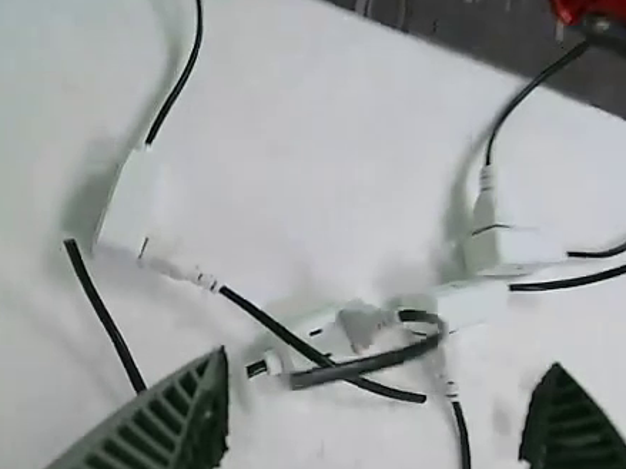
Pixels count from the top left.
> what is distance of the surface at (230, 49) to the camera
I'd estimate 13.8 inches.
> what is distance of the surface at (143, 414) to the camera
I'd estimate 4.0 inches.
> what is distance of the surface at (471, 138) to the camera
I'd estimate 15.5 inches.
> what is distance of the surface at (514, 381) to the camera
I'd estimate 14.2 inches.
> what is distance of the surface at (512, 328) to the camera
I'd estimate 14.5 inches.
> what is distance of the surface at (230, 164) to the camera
I'd estimate 13.1 inches.
